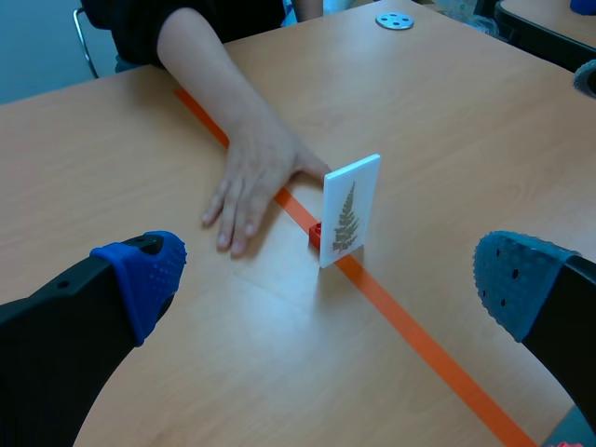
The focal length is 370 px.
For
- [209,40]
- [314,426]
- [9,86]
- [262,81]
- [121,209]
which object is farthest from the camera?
[9,86]

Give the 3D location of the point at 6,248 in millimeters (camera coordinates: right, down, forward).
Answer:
(-296, 17, 364)

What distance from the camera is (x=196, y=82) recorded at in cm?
45.8

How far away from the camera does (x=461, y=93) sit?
1.929ft

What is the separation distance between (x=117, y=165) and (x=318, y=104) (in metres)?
0.29

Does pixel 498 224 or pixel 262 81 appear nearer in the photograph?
pixel 498 224

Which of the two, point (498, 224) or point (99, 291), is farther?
point (498, 224)

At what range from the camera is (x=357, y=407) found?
0.941 feet

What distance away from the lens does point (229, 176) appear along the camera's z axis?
1.359 ft

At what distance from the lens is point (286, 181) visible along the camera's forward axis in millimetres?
441

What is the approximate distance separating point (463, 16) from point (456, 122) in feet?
6.46

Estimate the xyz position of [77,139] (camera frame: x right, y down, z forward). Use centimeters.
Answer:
(-29.1, -12.0, 47.3)

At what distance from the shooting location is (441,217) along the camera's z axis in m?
0.42

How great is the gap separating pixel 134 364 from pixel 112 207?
187mm

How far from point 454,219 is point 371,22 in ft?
1.73

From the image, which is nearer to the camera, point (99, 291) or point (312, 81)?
point (99, 291)

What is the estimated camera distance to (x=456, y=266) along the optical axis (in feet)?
1.23

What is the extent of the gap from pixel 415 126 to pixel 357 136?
3.64 inches

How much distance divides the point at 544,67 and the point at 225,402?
75.8cm

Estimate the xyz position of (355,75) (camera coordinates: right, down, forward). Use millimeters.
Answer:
(90, -258, 606)

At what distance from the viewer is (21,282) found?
1.119 feet

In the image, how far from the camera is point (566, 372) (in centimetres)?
8.2

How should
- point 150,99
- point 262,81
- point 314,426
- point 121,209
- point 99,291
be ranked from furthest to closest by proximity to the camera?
point 262,81
point 150,99
point 121,209
point 314,426
point 99,291
